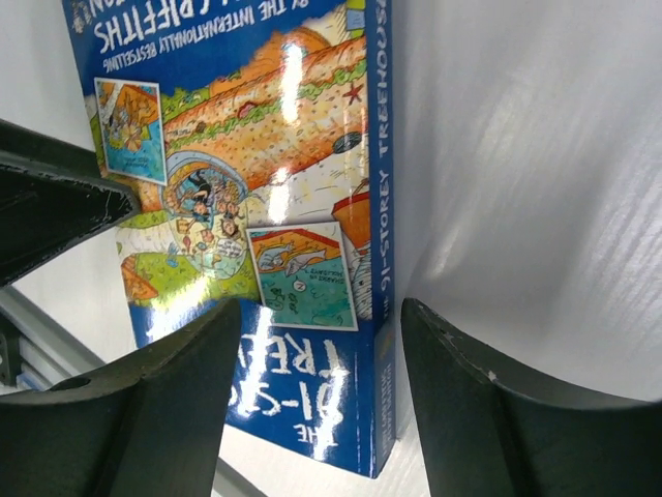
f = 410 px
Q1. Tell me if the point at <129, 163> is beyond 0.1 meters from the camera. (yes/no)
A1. yes

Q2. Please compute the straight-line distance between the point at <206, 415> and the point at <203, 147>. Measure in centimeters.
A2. approximately 9.2 centimeters

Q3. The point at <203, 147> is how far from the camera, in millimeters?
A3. approximately 147 millimeters

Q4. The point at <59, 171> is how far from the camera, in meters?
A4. approximately 0.152 meters

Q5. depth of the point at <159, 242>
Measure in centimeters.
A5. approximately 17.4 centimeters

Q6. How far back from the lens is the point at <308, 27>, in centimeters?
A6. approximately 11.5 centimeters

